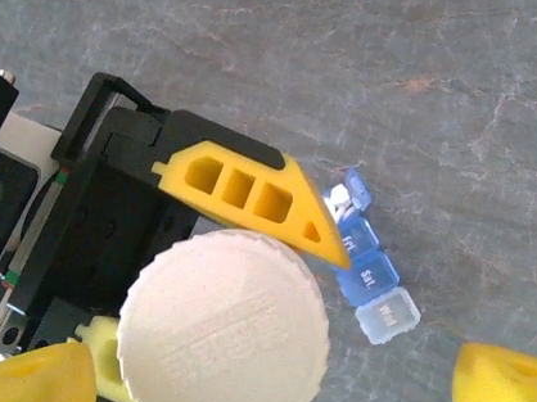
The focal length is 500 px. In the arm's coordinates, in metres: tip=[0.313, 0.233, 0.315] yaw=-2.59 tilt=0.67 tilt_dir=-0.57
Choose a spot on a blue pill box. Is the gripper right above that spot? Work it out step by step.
Blue pill box: at (370, 270)
Going straight down, the gripper lands at: (287, 358)
Gap right in the image ≈ -0.022 m, after correcting for the viewing angle (in raw pixels, the point is right of the landing spot)
Gap up in the image ≈ 0.006 m
Image right, in the arm's axes = (cos(yaw), sin(yaw)) = (cos(-2.59), sin(-2.59)) = (-0.852, -0.524)
Image up, in the arm's axes = (-sin(yaw), cos(yaw)) = (0.524, -0.852)
Move = gap right × image right + gap up × image up = -0.022 × (-0.852, -0.524) + 0.006 × (0.524, -0.852) = (0.022, 0.006) m
Target = tip + move = (0.313, 0.233) + (0.022, 0.006) = (0.335, 0.239) m
Length of the move = √(0.022² + 0.006²) = 0.023 m
Lined up (within 0.02 m)? 0.023 ≥ 0.02, so no
